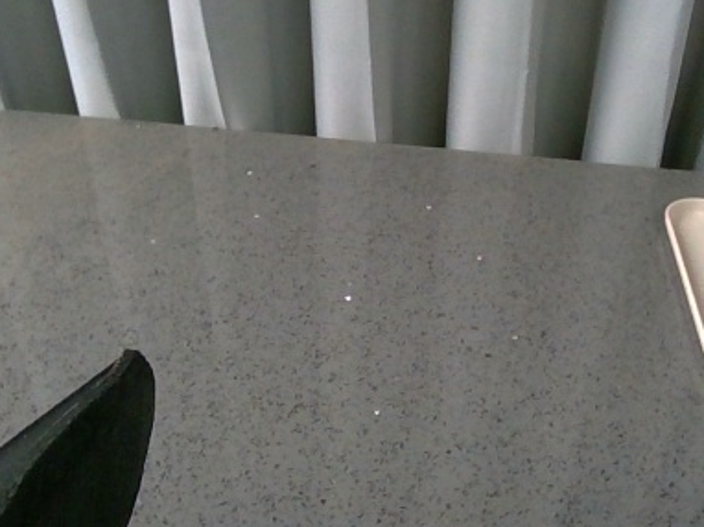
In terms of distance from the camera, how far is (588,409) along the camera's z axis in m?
0.422

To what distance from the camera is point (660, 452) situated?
39.7 cm

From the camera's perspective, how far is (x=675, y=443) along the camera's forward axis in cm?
40.1

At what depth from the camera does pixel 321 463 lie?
394 mm

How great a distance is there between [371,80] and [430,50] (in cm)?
6.3

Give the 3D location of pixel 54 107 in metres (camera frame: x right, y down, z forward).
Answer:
(-0.327, -0.172, 0.811)

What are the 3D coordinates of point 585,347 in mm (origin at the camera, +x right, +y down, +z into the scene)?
(149, 53, 467)

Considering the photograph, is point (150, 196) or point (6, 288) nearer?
point (6, 288)

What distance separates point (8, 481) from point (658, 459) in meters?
0.384

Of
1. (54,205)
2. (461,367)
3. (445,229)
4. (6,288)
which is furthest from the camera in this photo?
(54,205)

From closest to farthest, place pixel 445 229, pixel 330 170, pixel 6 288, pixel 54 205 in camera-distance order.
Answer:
pixel 6 288, pixel 445 229, pixel 54 205, pixel 330 170

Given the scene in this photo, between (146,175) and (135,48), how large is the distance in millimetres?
152

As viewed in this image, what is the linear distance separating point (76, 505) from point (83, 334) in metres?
0.429

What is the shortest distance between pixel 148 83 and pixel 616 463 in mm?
585

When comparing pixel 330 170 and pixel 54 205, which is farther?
pixel 330 170

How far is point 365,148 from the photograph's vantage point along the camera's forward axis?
0.714 metres

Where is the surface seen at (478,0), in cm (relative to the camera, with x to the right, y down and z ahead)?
(10.6, -22.0, 60.2)

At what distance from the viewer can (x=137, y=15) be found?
71.1cm

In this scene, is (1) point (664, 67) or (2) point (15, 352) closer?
(2) point (15, 352)

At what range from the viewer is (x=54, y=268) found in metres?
0.549

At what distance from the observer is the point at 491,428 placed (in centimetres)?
41.3

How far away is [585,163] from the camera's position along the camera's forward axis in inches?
26.93
